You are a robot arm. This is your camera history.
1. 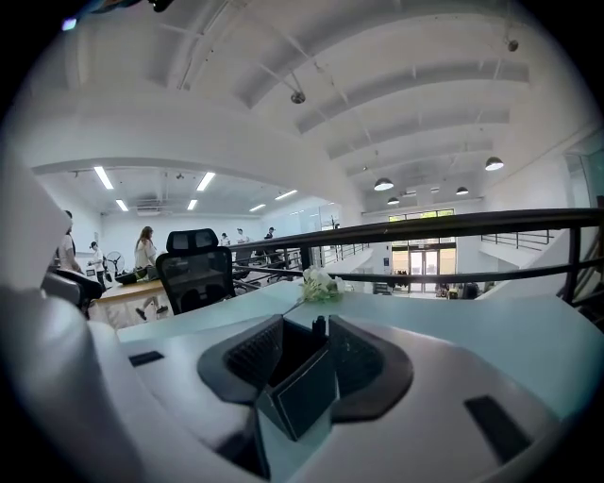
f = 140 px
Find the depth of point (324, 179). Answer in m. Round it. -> 4.2
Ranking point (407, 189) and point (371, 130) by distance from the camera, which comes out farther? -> point (407, 189)
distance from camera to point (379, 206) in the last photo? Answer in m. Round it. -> 5.9
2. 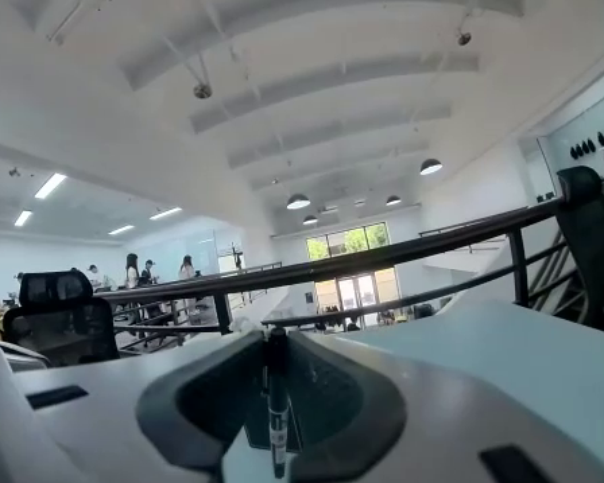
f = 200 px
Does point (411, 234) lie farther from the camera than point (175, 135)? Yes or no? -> Yes.
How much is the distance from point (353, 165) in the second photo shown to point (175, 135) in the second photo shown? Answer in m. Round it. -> 4.5
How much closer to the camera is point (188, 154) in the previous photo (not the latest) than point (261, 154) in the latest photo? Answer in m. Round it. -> 3.1
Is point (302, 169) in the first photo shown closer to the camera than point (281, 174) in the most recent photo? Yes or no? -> Yes.
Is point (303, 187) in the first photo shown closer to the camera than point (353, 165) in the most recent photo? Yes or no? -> Yes.
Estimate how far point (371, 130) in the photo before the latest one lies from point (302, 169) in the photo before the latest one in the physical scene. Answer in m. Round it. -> 2.4
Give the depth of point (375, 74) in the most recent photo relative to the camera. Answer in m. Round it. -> 2.9
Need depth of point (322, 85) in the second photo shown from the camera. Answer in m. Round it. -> 3.0
